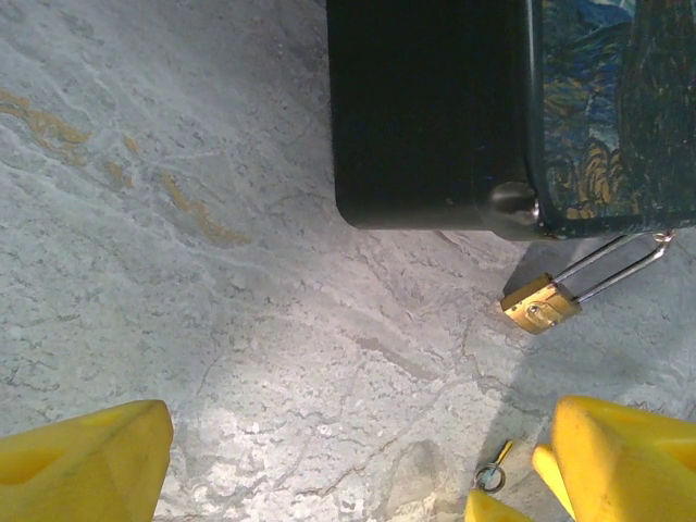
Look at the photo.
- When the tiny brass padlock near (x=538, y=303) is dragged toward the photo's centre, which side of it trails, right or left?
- right
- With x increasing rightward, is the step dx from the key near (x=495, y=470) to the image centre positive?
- no
